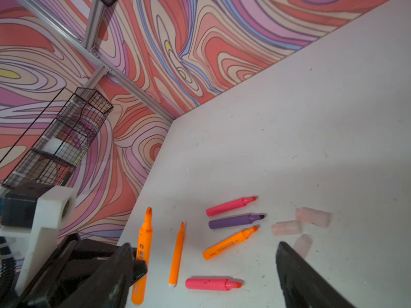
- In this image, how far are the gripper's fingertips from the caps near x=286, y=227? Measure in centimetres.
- Around 21 cm
